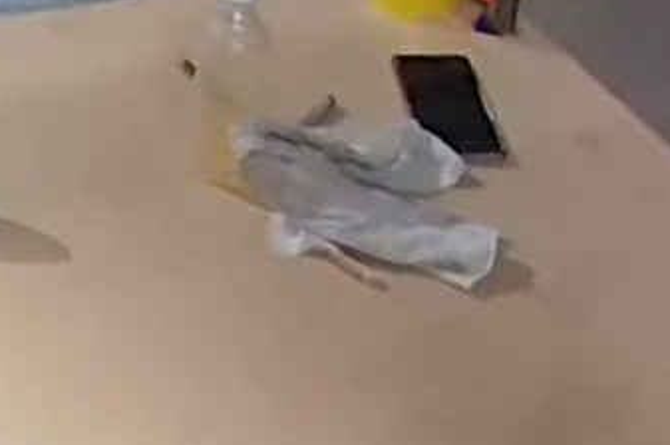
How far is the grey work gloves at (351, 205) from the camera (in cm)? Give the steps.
Edges: (245, 183), (498, 233)
Real size ≈ 21.2 cm
Size in the image = sqrt((498 - 245)^2 + (233 - 183)^2) = 258 px
Focal length ≈ 1100 px
Distance from the camera = focal length * real size / size in the image = 1100 * 21.2 / 258 = 90.4 cm
